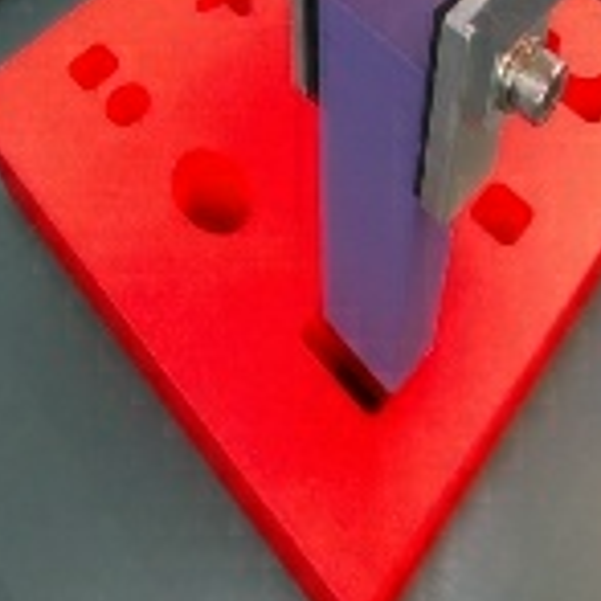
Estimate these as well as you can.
### Need depth of the point at (124, 320) from the camera. Answer in meters. Round it.
Roughly 0.23 m from the viewpoint.

### Measure the point at (414, 18) to the point at (194, 329), straight line. Answer in meters. Round it.
Best guess: 0.13 m.

### I need to know: is the point at (353, 537) over 0.1 m from the camera?
Yes.

### Please tell me whether the point at (194, 329) or the point at (6, 365) is farther from the camera.
The point at (6, 365), I'd say.

### From where this photo was taken, how far away is the point at (414, 18) in meters? Round it.
It's roughly 0.12 m from the lens.

### So is the point at (476, 361) further from the camera than 0.5 m, would you say?
No.

### Can you tell if the point at (586, 521) is more than 0.58 m away from the camera?
No.

